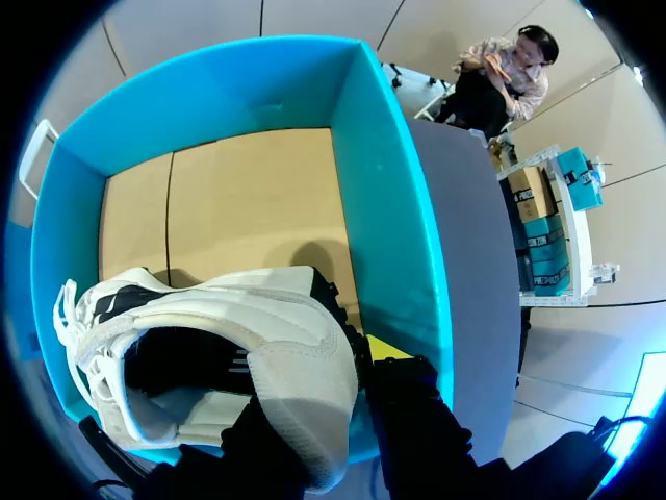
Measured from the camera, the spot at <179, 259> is 18.8 cm away.
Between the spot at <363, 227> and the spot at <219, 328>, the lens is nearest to the spot at <219, 328>.
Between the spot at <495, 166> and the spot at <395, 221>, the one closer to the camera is the spot at <395, 221>.
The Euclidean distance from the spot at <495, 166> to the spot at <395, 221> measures 151.4 cm.
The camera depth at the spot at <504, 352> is 29.5 cm.
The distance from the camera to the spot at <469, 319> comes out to 27.5 cm.
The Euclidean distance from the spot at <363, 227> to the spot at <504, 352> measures 35.2 cm.
